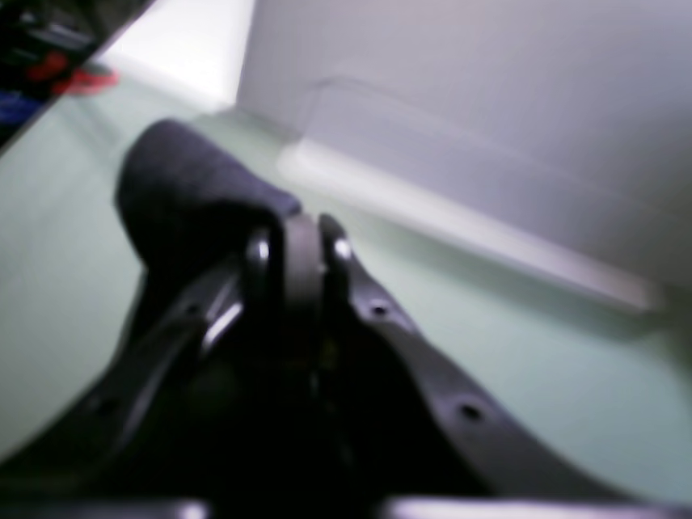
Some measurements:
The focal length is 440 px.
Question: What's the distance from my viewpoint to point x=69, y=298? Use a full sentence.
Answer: From the look of it, point x=69, y=298 is 38 cm from the camera.

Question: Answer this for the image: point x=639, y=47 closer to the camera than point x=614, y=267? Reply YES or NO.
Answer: YES

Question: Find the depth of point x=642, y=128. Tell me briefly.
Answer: Point x=642, y=128 has a depth from the camera of 54 cm.

